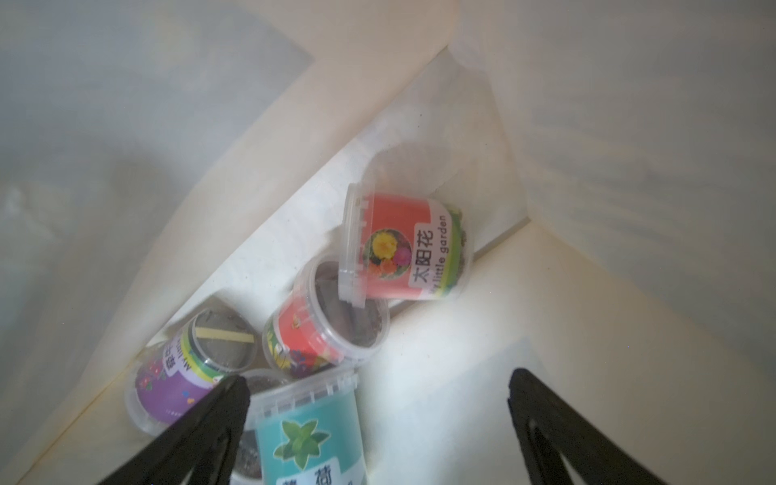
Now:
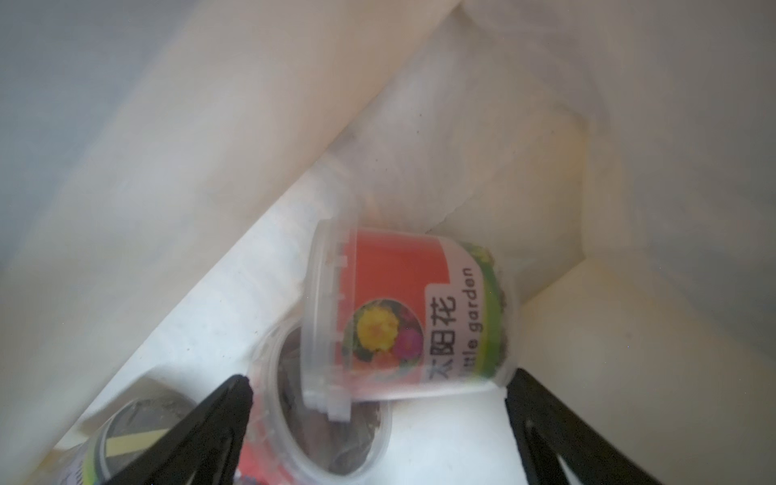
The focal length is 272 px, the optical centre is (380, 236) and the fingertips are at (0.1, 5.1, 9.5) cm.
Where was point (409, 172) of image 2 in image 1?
[412, 154]
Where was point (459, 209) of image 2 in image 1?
[446, 183]
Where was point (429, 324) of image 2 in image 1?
[416, 245]
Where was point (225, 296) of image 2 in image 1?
[276, 238]
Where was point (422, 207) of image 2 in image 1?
[420, 180]
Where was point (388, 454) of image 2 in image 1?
[387, 346]
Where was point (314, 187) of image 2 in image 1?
[345, 162]
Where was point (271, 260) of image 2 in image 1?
[311, 212]
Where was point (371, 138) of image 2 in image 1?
[386, 128]
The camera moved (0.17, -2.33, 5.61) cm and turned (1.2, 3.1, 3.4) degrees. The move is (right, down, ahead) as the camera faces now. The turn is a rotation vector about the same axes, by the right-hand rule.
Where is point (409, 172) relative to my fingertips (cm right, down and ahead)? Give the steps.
In image 1: (412, 154)
Lens distortion: small, but non-square pixels can throw off triangulation
Depth ≈ 13.1 cm
Right of the camera ≈ 1.4 cm
Down from the camera ≈ -2.9 cm
From the fingertips = (right, down, depth) − fingertips = (1.4, -2.9, 13.1) − (0.1, 5.1, 9.5) = (1.3, -8.0, 3.6) cm
Between the fingers? no
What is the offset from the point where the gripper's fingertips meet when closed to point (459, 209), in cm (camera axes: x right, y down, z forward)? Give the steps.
In image 1: (446, 183)
Lens distortion: small, but non-square pixels can throw off triangulation
Depth ≈ 13.4 cm
Right of the camera = (x − centre x) × depth / focal length = (459 − 380) × 13.4 / 272 = 3.9 cm
Down from the camera = (y − centre y) × depth / focal length = (209 − 236) × 13.4 / 272 = -1.3 cm
From the fingertips = (right, down, depth) − fingertips = (3.9, -1.3, 13.4) − (0.1, 5.1, 9.5) = (3.8, -6.4, 3.9) cm
Between the fingers? no
